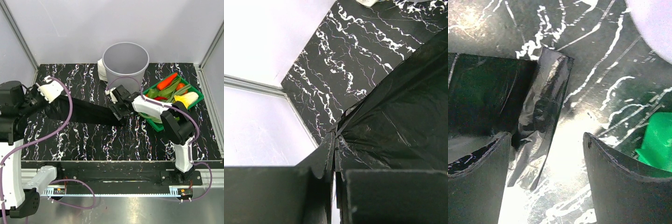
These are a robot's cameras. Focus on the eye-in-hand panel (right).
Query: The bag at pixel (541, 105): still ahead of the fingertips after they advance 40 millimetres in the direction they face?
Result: No.
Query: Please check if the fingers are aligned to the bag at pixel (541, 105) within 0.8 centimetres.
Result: No.
